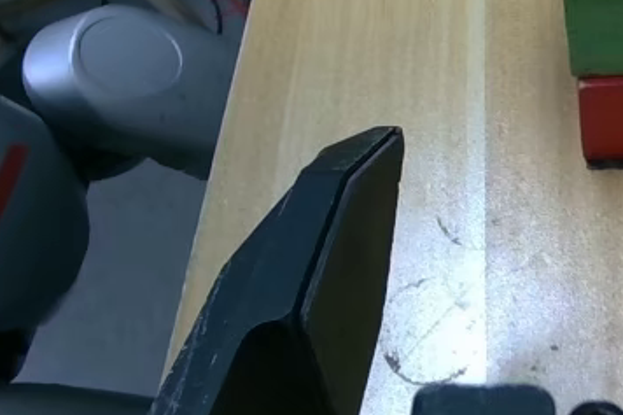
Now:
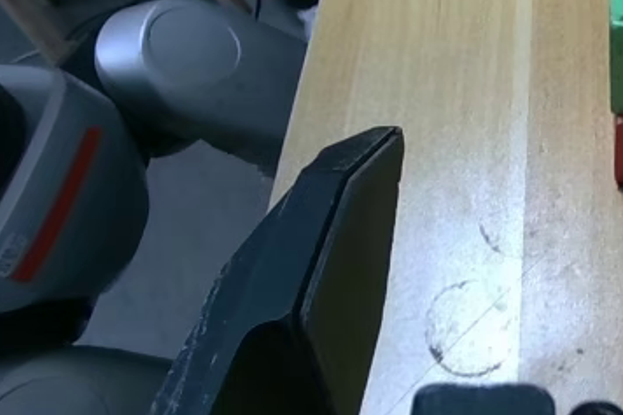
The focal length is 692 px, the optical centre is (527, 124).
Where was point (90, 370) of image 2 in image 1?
[29, 409]
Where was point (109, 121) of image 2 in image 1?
[37, 139]
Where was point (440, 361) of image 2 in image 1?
[397, 370]
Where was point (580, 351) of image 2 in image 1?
[554, 347]
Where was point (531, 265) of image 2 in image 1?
[495, 256]
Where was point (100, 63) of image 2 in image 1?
[28, 79]
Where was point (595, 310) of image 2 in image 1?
[569, 301]
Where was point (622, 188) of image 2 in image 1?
[591, 165]
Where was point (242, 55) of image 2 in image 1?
[184, 62]
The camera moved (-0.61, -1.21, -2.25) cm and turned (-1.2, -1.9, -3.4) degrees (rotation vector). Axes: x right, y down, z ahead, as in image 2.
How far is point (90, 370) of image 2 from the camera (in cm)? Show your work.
Same point in image 1: (29, 409)
Lens distortion: too large to triangulate
Depth ≈ 34.9 cm
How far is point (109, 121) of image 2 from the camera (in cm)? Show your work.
Same point in image 1: (37, 139)
Lens distortion: too large to triangulate
Depth ≈ 39.2 cm
